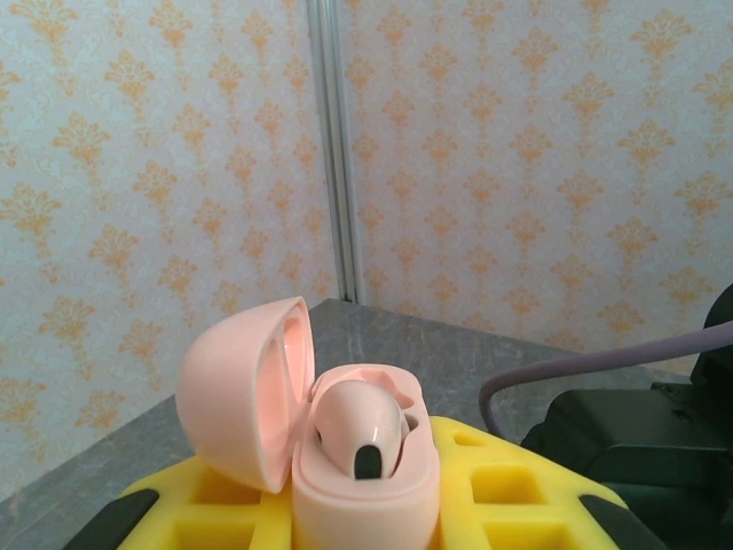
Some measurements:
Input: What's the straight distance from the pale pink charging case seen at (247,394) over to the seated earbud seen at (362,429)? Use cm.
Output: 1.5
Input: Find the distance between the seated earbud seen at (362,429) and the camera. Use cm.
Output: 5.7
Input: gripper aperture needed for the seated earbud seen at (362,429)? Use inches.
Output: 0.5
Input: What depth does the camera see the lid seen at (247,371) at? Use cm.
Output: 5.7
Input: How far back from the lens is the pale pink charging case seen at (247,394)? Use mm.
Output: 54
